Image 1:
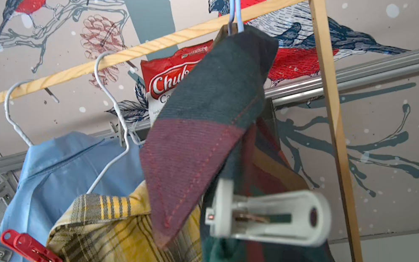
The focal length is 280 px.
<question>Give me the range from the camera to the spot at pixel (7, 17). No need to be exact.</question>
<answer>70 centimetres</answer>
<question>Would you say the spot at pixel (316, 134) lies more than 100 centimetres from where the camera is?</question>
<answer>no</answer>
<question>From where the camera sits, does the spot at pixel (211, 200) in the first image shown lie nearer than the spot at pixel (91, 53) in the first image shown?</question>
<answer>yes</answer>
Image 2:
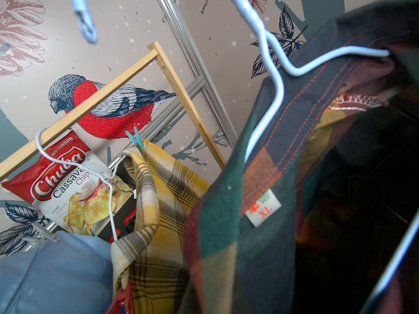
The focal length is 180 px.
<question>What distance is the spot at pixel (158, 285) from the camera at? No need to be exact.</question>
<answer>29 centimetres</answer>
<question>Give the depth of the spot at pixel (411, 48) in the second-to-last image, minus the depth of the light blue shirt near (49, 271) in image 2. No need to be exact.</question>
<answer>32 centimetres</answer>
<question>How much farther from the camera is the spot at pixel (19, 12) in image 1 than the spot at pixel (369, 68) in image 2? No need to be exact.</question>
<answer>58 centimetres</answer>
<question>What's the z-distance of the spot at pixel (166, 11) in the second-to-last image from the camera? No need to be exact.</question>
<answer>64 centimetres</answer>
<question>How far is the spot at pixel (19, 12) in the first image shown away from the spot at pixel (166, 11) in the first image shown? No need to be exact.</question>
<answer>35 centimetres</answer>
